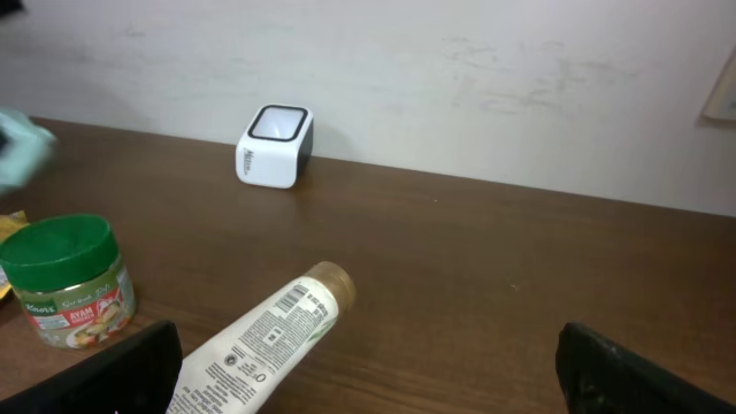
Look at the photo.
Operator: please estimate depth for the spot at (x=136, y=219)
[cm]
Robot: 44.6 centimetres, roughly.
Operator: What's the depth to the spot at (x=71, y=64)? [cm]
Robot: Roughly 67.1 centimetres.
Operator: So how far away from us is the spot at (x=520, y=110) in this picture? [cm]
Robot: Around 55.5 centimetres.
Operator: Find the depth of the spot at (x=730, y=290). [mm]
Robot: That's 404 millimetres.
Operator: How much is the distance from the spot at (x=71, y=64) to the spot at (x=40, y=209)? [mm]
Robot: My estimate is 369 millimetres.
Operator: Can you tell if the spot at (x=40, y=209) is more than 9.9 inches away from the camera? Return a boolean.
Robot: True
